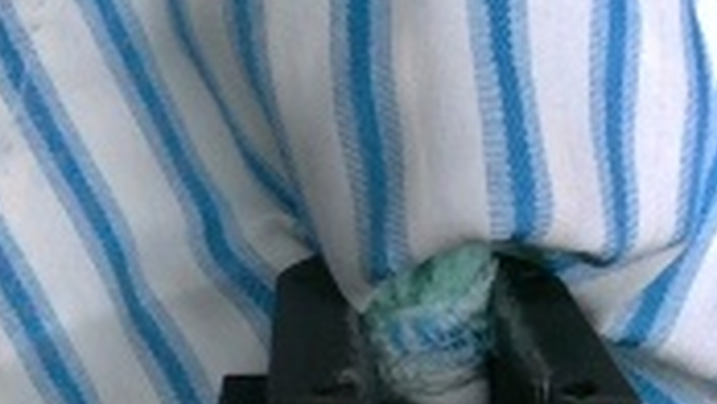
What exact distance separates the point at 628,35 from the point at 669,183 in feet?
0.049

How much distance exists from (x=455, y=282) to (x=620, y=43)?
0.028 meters

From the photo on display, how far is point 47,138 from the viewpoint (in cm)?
10.5

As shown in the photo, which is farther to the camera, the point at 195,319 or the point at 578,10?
the point at 195,319

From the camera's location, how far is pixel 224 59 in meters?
0.097

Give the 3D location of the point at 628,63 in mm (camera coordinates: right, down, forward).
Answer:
(26, -13, 88)

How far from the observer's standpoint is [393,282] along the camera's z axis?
0.092m

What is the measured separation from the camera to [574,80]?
0.086 meters

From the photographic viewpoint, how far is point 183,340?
4.20 inches

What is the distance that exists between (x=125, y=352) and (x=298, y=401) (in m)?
0.037

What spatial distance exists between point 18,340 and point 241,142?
0.036 metres

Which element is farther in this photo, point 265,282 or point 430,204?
point 265,282

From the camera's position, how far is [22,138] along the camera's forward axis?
0.105m

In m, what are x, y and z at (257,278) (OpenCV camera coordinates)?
(-0.012, 0.009, 0.107)

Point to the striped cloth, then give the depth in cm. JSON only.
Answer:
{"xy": [389, 43], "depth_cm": 8.7}

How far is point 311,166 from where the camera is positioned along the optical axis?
0.298ft

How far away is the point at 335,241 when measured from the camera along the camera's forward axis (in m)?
0.091
